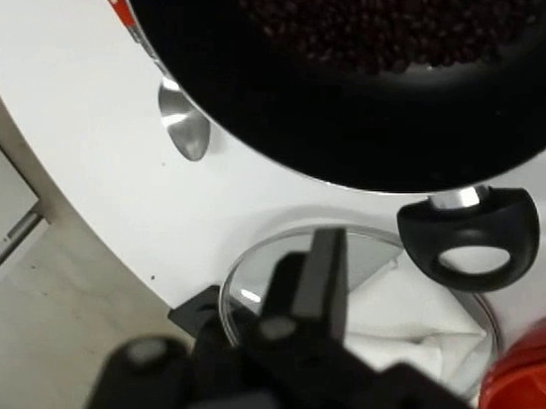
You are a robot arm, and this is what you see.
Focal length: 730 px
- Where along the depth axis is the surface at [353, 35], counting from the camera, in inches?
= 18.2
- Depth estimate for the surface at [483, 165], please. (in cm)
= 38.4
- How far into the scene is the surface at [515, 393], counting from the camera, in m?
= 0.578
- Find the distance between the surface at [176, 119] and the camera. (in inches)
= 22.4
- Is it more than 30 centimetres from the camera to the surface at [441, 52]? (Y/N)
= Y.
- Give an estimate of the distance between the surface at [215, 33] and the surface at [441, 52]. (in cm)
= 14.0
